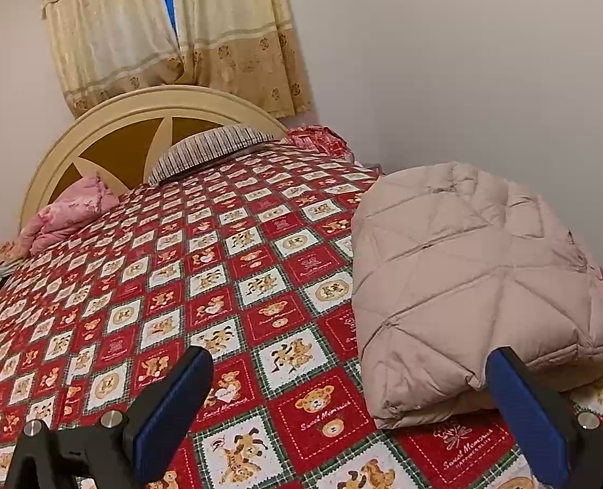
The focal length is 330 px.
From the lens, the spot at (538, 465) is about 0.054 m away.
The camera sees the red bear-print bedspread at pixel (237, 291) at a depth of 0.553 m.
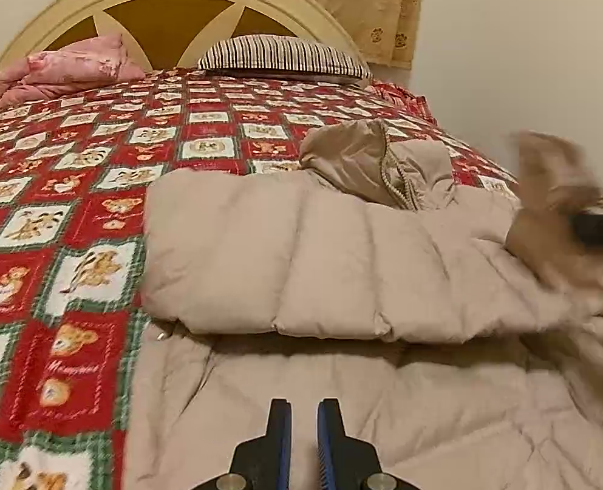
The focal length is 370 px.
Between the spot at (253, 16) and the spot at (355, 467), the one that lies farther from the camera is the spot at (253, 16).
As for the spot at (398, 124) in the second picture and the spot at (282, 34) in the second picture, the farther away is the spot at (282, 34) in the second picture.
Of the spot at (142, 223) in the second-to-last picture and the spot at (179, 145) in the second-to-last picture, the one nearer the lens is the spot at (142, 223) in the second-to-last picture.
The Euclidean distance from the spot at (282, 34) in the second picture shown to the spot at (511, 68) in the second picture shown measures 1.077 m.
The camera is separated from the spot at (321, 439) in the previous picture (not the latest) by 0.274 m.
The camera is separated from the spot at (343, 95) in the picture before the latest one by 2.020 m.
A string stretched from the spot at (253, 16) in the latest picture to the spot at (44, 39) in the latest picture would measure 0.967 m.
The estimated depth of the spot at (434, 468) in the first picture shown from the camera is 0.215 m.
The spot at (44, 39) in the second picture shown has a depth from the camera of 1.258 m.
